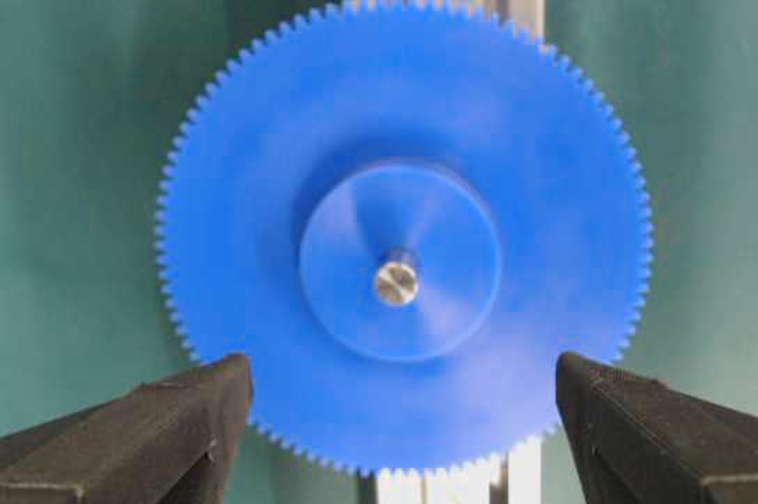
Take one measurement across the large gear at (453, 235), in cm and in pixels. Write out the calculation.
Physical span: about 15.0 cm
Edges: (159, 248), (649, 227)
Span in pixels = sqrt((649 - 159)^2 + (248 - 227)^2) = 490 px
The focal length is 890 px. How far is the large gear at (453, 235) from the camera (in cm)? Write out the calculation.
Distance = focal length * physical span / span in pixels = 890 * 15.0 / 490 = 27.2 cm
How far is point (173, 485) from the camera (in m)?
0.13
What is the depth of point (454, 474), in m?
0.32
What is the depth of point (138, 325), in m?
0.33
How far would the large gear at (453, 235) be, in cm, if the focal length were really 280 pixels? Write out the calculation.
Distance = focal length * physical span / span in pixels = 280 * 15.0 / 490 = 8.6 cm
